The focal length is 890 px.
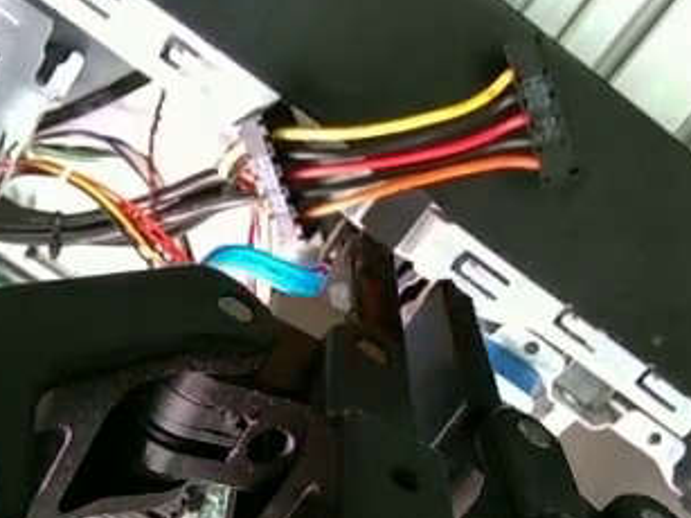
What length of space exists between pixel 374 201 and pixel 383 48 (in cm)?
3.0

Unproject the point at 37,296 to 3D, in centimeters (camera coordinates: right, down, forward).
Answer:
(-3.3, 0.4, 9.5)

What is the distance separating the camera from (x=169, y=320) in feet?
0.342

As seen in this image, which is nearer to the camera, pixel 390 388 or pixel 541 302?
pixel 390 388

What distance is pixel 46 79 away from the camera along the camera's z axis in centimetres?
28.7

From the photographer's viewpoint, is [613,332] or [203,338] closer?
[203,338]

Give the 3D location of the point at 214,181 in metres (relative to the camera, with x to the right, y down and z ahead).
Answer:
(-0.041, -0.024, 0.287)

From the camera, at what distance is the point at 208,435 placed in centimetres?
10.8

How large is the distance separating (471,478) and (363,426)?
0.029m

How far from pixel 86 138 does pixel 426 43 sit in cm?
21.2

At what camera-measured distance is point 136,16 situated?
0.169m

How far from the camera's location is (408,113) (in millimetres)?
167

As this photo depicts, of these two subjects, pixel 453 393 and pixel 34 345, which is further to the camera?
pixel 453 393

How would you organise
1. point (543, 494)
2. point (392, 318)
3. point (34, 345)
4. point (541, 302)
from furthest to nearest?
1. point (541, 302)
2. point (392, 318)
3. point (543, 494)
4. point (34, 345)

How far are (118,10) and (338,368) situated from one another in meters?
0.092

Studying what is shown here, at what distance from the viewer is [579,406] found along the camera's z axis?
8.06 inches

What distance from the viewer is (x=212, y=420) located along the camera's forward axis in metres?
0.107

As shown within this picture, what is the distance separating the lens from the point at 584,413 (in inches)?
8.01

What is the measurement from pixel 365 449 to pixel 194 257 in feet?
0.836

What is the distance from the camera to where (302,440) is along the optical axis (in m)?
0.113

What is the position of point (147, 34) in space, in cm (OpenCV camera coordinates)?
(-3.7, -4.1, 17.0)

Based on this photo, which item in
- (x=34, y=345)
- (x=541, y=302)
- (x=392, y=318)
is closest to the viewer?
(x=34, y=345)

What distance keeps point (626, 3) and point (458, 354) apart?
0.757 ft
